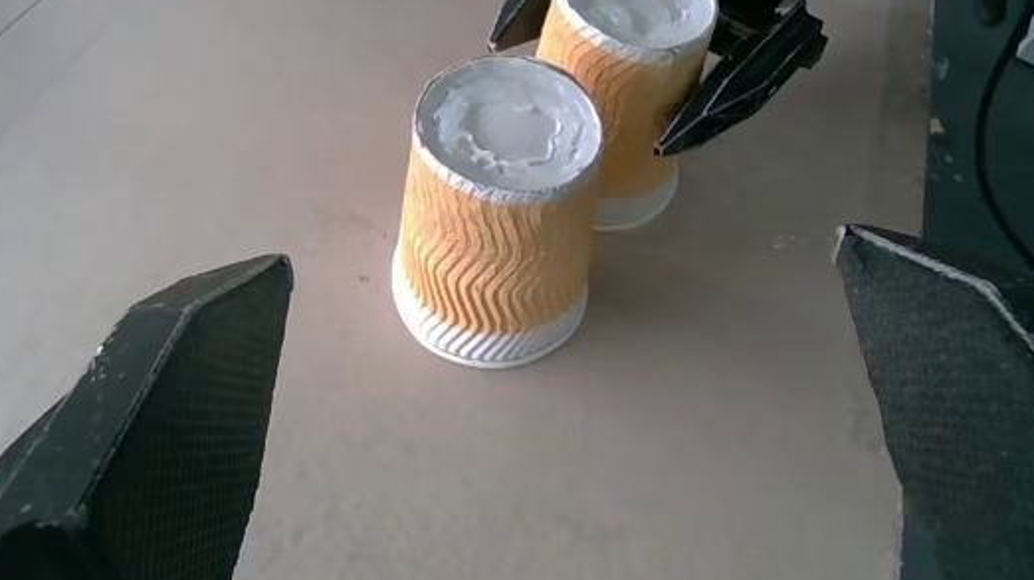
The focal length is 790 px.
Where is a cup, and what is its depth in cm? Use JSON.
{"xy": [490, 264], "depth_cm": 22.3}
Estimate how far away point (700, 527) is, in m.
0.24
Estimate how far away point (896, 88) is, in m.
0.35
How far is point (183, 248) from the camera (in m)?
0.28
